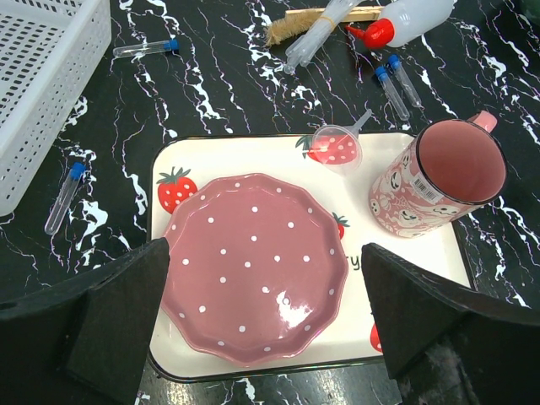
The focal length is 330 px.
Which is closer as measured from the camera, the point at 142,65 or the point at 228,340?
the point at 228,340

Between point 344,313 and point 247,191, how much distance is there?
0.556ft

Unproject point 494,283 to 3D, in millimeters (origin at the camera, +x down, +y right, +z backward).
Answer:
(90, 261, -379)

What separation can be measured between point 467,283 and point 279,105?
1.020 ft

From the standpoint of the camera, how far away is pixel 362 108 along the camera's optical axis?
450mm

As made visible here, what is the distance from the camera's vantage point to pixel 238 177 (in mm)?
369

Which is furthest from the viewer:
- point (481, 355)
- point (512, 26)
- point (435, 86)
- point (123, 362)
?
point (512, 26)

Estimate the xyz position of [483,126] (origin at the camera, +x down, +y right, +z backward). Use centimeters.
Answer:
(-7.6, 20.3, -31.2)

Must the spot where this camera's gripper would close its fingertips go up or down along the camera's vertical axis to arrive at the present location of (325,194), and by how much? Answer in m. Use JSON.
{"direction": "up", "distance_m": 0.033}

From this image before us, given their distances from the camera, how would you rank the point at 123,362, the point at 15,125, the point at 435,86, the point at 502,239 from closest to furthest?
the point at 123,362 → the point at 15,125 → the point at 502,239 → the point at 435,86

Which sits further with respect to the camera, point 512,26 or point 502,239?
point 512,26

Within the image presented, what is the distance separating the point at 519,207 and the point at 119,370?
0.486 m

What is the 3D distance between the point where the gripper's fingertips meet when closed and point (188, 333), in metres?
0.204

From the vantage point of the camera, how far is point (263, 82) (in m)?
0.451

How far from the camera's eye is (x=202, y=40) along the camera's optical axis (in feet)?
1.536

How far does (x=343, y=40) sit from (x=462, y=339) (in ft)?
1.661

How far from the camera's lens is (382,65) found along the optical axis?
1.581ft

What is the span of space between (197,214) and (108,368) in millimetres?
273

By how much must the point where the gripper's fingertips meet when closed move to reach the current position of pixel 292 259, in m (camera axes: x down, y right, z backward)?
(0.039, 0.025, -0.205)

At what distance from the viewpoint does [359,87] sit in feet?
1.519

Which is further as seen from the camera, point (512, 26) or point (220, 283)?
point (512, 26)

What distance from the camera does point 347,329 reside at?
341 millimetres

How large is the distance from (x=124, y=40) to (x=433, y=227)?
0.466 meters

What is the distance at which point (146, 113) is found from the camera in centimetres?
41.7

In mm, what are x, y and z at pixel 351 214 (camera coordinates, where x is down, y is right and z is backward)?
(11, 95, -389)

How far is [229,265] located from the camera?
1.135 feet

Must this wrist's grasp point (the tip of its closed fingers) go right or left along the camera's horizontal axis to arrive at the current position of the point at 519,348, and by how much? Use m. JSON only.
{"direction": "right", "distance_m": 0.046}
